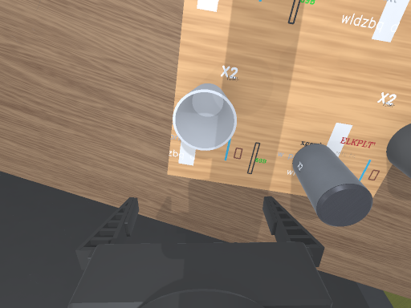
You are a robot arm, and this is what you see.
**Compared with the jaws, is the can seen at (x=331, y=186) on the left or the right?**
right

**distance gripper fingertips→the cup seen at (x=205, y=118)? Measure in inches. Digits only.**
8.6

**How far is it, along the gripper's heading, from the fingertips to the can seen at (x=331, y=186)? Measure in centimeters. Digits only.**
10.3

